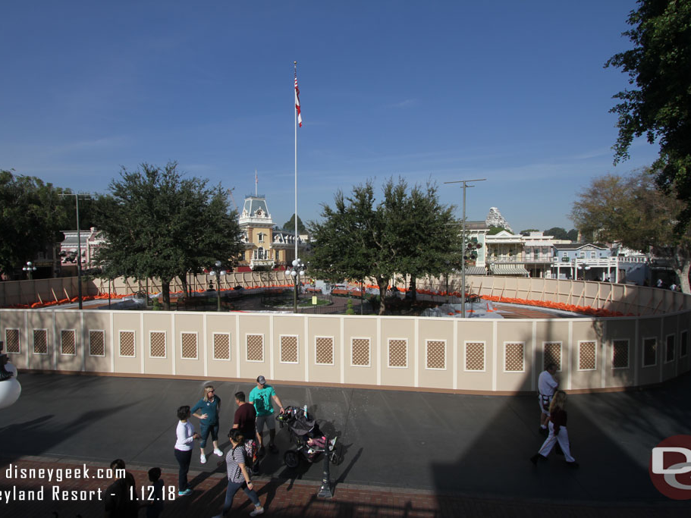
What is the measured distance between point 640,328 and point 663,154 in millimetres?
4857

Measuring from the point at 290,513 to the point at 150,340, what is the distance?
852 centimetres

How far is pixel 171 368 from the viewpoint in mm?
12873

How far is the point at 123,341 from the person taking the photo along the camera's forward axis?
43.0 ft

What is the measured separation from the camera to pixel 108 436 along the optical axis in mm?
8963

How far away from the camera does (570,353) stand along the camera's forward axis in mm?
11584

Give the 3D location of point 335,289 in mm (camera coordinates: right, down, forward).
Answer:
(-1074, 3225, 44362)

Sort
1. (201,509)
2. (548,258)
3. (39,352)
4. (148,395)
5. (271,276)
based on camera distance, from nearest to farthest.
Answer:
(201,509), (148,395), (39,352), (271,276), (548,258)

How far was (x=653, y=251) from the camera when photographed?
41.3m

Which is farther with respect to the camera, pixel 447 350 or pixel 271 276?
pixel 271 276

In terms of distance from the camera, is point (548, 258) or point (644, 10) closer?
point (644, 10)

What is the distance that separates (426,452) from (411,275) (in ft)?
59.3

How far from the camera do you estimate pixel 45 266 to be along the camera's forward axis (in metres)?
52.5

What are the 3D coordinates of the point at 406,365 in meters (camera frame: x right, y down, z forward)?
(1.73, 3.01, 11.86)

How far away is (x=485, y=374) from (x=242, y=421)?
23.6 ft

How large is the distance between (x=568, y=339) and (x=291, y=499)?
861cm

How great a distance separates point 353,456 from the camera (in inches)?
323

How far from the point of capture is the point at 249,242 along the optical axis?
76976 millimetres

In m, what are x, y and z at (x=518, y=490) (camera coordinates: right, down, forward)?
(2.90, 3.89, 7.08)

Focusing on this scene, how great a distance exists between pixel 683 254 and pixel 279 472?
41.9 m

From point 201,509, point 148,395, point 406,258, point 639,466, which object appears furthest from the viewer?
point 406,258

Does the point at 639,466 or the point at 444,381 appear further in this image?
the point at 444,381

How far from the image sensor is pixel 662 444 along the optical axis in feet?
28.3
